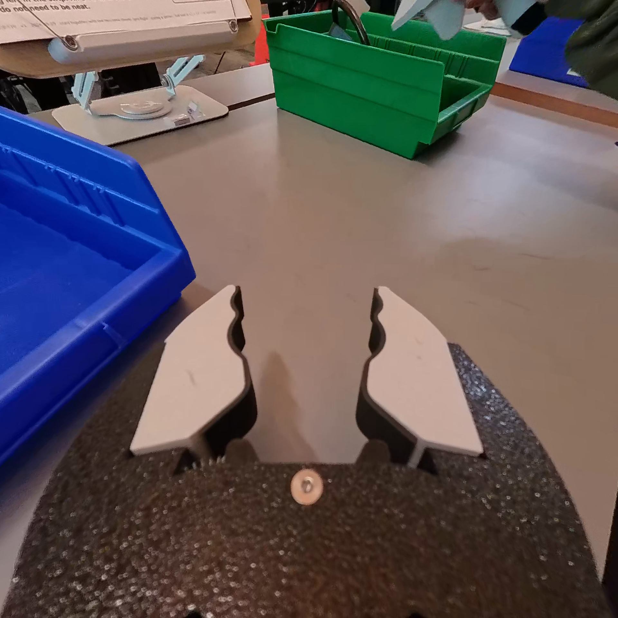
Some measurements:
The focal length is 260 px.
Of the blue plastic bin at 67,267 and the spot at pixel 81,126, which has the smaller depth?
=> The blue plastic bin at 67,267.
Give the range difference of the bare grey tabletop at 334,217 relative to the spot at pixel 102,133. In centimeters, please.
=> -8.1 centimetres.
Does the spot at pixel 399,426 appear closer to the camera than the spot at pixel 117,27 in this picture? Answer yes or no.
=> Yes.
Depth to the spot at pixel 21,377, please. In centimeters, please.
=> 11.7 centimetres.
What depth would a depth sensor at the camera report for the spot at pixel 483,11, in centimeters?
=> 29.0 centimetres.
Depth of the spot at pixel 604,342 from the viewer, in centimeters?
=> 20.2 centimetres.
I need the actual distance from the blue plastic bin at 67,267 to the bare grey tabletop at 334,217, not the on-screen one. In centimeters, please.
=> 25.0 centimetres.
